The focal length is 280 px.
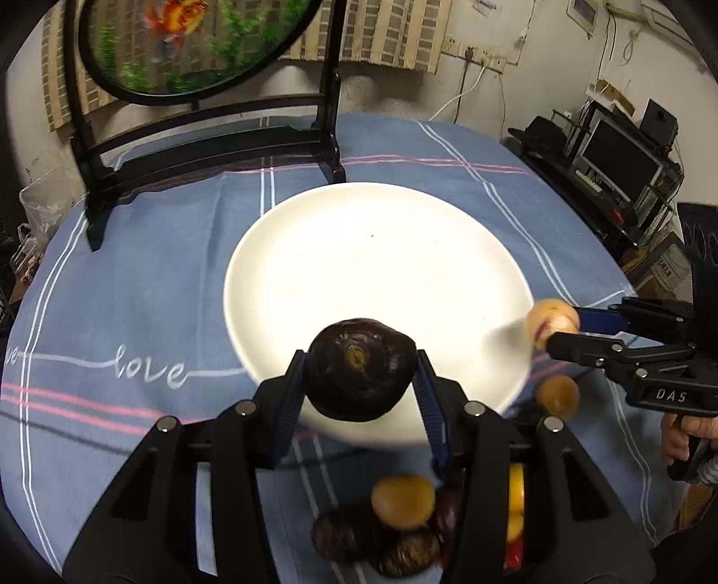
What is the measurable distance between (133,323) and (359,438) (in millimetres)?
206

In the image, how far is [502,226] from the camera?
316mm

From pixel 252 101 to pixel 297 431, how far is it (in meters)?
0.345

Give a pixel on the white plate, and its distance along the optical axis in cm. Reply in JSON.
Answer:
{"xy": [382, 252], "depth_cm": 26.3}

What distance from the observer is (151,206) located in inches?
10.72

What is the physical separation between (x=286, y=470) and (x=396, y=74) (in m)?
1.129

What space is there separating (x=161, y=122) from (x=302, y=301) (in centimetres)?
28.7

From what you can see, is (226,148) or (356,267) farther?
(226,148)

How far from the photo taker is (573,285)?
271 mm

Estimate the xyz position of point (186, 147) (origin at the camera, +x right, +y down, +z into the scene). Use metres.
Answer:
(-0.222, -0.178, 0.274)

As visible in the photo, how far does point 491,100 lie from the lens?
3.024ft

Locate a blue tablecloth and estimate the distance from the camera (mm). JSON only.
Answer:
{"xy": [134, 315], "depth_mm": 184}

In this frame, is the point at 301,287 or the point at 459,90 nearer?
the point at 301,287

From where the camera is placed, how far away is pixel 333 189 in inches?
10.76

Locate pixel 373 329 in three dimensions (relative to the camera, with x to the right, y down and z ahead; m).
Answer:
(0.006, 0.018, 0.114)

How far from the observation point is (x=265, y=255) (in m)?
0.224

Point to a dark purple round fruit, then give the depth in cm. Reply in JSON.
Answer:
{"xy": [361, 369], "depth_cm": 10.4}

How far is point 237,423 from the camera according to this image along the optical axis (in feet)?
0.220

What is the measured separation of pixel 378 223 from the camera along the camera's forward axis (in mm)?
283

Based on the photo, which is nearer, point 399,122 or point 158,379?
point 158,379
